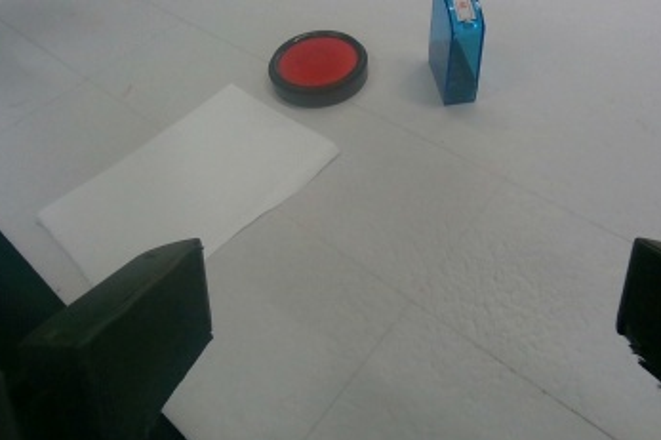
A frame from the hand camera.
Give an estimate of the distance between the paper @ 191,187 and the disc @ 319,65. Round it. Answer in a sentence.
Answer:
The real-world distance between the paper @ 191,187 and the disc @ 319,65 is approximately 0.12 m.
Is the disc @ 319,65 farther from the camera than the blue block @ 456,50, or is it the other way around? Answer in a sentence.
Answer:
In this photo, of the disc @ 319,65 and the blue block @ 456,50, the more distant one is the disc.
